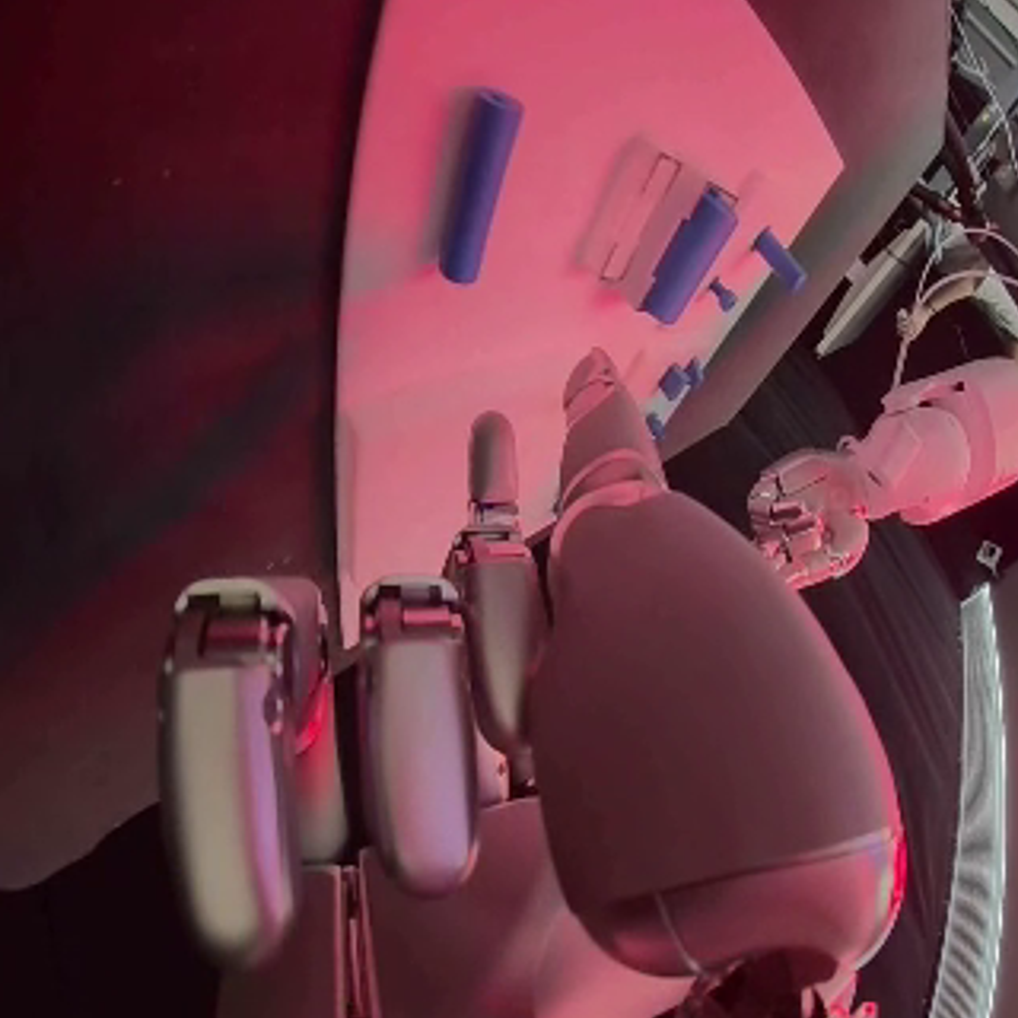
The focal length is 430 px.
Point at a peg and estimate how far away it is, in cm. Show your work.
Location: (478, 186)
Endpoints: (457, 280), (499, 91)
Size in the image = √((499 - 457)² + (280 - 91)²) = 194 px
True size ≈ 4.9 cm
Depth = focal length · true size / size in the image = 430 · 4.9 / 194 = 10.9 cm
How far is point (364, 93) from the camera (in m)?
0.077
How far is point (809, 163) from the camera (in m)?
0.241
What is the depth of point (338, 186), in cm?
9.1
